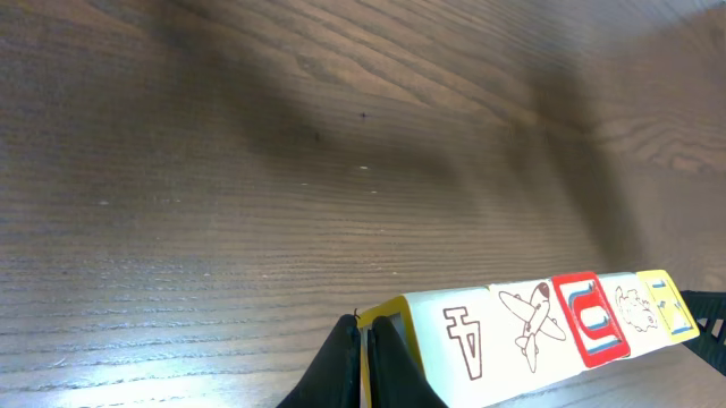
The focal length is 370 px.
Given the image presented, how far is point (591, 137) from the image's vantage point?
0.410 m

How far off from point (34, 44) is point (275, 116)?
0.357ft

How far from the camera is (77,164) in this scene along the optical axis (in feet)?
0.542

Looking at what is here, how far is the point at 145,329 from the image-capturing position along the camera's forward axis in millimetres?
177

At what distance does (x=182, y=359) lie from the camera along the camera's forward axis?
0.185 meters

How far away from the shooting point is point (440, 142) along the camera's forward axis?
0.939 feet

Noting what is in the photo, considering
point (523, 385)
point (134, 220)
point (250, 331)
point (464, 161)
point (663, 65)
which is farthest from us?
point (663, 65)

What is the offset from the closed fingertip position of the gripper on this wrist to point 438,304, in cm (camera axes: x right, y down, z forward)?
(2.0, -0.8, 0.1)

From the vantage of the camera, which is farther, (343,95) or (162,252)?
(343,95)

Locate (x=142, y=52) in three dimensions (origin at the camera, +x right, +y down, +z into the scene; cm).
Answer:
(-11.1, -7.6, 18.1)

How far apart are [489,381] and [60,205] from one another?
186 mm

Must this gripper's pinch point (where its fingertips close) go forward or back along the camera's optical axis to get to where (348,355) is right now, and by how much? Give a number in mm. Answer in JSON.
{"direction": "back", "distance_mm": 24}

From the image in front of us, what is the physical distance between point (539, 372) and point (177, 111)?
19.4 cm

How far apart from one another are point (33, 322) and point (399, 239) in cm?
19.8

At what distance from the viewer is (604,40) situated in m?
0.434

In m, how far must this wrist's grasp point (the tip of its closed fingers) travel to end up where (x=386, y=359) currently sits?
0.027

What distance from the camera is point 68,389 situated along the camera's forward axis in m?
0.160

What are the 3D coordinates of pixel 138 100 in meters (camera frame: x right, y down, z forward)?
(-0.111, -0.052, 0.179)

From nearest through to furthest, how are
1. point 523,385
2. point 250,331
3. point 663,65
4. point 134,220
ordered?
1. point 523,385
2. point 134,220
3. point 250,331
4. point 663,65

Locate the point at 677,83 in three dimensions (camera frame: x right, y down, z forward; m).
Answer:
(0.475, -0.186, 0.554)

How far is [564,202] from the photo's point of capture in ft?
1.229

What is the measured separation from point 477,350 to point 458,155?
22.1 centimetres

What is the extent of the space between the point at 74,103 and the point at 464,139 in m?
0.252

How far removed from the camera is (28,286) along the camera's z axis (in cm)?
15.5

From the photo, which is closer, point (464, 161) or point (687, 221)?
point (464, 161)

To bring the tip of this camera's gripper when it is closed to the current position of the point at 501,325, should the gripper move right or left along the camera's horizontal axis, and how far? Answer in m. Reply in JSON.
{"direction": "right", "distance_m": 0.039}

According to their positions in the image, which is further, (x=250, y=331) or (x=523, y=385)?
(x=250, y=331)
